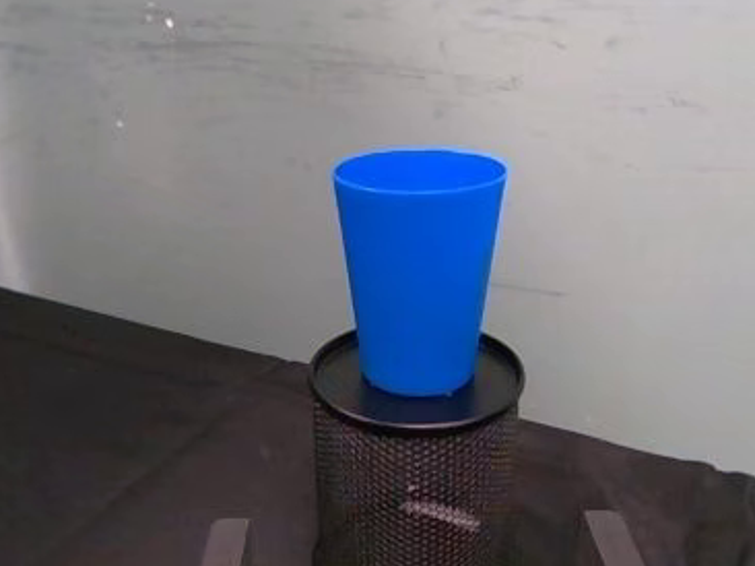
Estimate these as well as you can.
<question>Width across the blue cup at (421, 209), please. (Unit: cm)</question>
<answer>Around 4.9 centimetres</answer>
